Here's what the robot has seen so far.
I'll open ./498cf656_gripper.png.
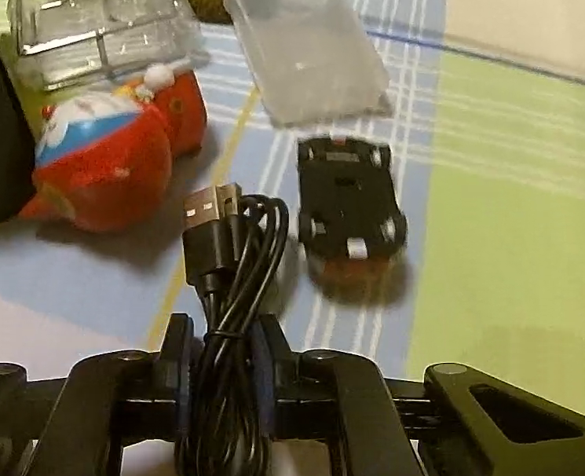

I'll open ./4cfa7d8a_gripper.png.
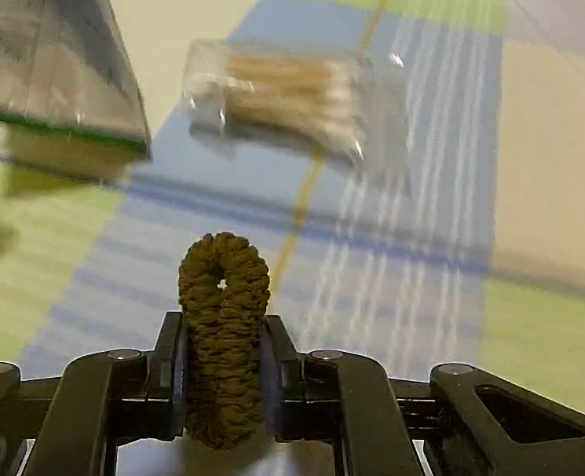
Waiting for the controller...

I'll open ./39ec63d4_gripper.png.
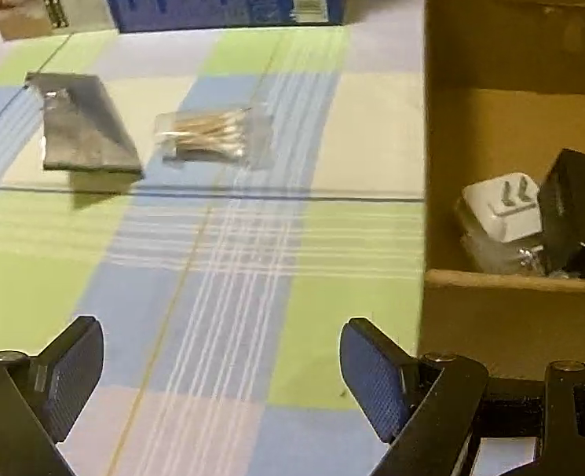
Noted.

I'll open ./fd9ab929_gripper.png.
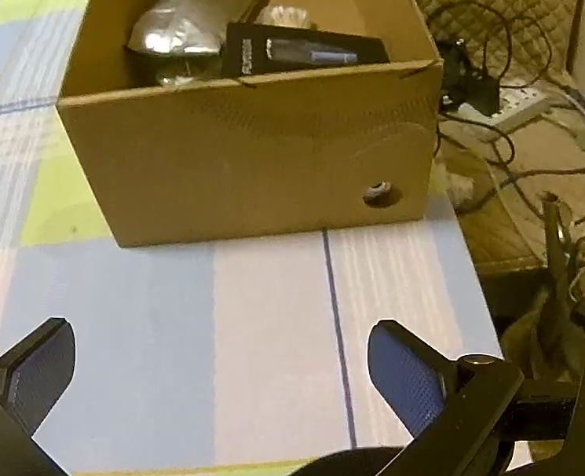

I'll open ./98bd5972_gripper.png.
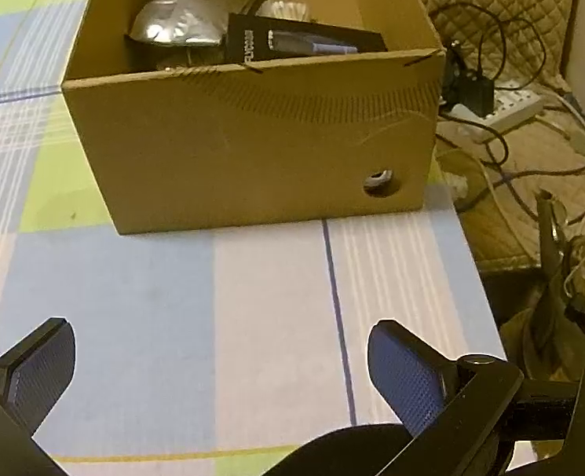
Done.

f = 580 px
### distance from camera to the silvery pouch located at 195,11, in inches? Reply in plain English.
Maybe 18.0 inches.

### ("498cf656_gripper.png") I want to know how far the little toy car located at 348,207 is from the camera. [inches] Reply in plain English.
It's roughly 7.1 inches from the lens.

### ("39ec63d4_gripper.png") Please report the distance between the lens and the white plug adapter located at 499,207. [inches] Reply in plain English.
Around 14.4 inches.

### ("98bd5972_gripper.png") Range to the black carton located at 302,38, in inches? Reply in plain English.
16.8 inches.

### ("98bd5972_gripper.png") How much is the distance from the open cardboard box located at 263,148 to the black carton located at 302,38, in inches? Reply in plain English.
Estimated: 5.2 inches.

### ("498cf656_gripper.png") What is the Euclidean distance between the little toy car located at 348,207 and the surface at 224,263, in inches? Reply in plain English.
About 2.0 inches.

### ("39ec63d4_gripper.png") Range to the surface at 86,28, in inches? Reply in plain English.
About 27.2 inches.

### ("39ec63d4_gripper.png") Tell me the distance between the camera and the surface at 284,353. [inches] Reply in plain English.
The camera is 14.0 inches from the surface at 284,353.

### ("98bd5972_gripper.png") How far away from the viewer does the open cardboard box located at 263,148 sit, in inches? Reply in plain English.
It's roughly 13.5 inches from the lens.

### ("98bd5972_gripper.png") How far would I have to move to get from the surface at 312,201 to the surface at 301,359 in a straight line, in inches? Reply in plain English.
4.1 inches

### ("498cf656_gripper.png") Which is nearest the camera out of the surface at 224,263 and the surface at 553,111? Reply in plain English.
That would be the surface at 224,263.

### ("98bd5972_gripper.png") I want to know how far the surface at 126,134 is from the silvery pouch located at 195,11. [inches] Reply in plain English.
7.1 inches

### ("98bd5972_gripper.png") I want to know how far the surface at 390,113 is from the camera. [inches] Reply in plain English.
I'd say 12.9 inches.

